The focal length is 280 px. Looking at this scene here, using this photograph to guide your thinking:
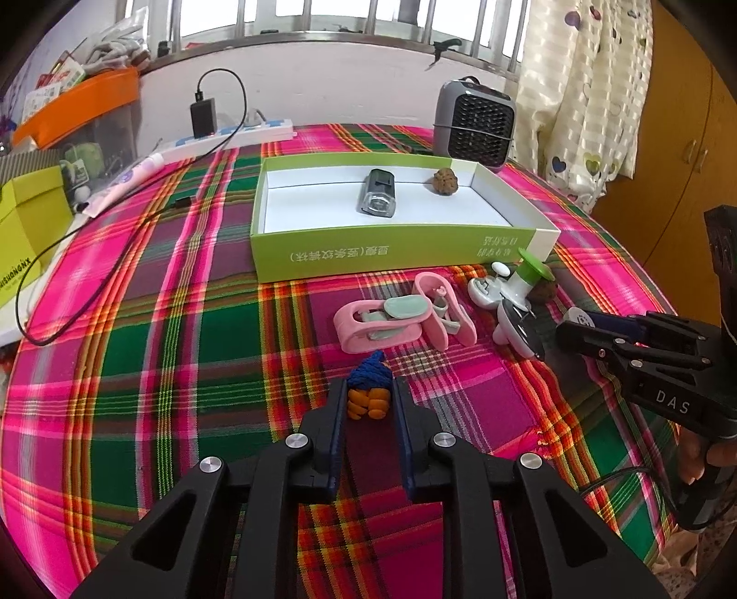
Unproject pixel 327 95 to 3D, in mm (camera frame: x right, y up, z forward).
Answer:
(-88, 473, 480)

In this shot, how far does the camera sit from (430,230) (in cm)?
16.8

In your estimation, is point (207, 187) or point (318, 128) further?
point (318, 128)

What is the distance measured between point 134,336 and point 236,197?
16.9 cm

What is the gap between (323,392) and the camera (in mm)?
129

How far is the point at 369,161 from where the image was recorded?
0.855ft

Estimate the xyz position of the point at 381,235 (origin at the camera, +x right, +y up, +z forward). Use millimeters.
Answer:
(8, 46, 163)

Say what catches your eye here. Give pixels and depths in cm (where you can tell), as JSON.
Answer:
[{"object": "blue-and-orange knitted toy", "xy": [369, 392], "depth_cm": 11.6}, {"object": "patterned curtain", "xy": [585, 92]}, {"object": "black charger", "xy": [203, 117], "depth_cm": 31.9}, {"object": "white power strip", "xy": [240, 134], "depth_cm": 35.1}, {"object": "green-sided cardboard box", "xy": [322, 257], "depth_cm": 16.4}]

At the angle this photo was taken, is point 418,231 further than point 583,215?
No

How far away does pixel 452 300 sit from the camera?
15.4cm

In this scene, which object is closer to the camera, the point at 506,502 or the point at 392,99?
the point at 506,502

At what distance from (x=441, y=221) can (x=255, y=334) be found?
18.4 centimetres

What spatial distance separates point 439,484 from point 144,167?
0.474m

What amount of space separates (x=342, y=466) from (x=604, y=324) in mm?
190

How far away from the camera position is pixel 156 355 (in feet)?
0.422

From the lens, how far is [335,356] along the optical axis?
5.62 inches

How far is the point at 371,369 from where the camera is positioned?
0.392 feet

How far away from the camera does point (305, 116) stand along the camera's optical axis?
1.647 feet
